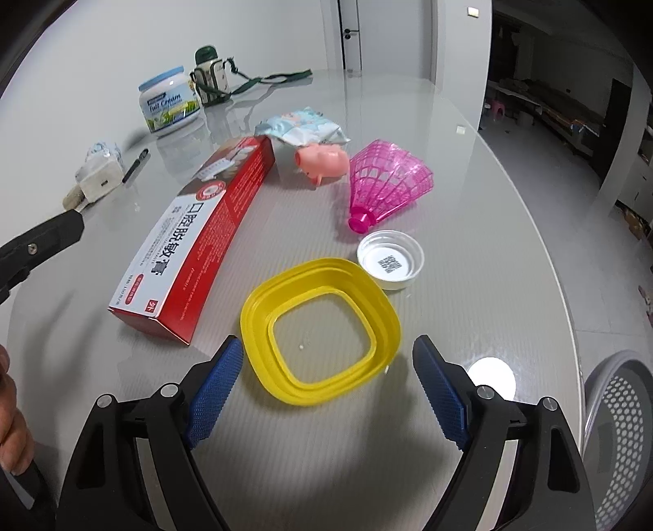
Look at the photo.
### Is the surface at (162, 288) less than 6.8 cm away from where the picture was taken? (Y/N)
N

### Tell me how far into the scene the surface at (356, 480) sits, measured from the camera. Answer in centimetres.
Around 8.7 cm.

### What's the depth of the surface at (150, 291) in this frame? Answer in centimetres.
That's 11.6 cm.

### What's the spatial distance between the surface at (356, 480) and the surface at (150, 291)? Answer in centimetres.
Best guess: 14.4 cm.

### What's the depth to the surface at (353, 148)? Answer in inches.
The surface at (353, 148) sits about 10.2 in away.

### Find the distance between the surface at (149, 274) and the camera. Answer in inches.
4.8 in.

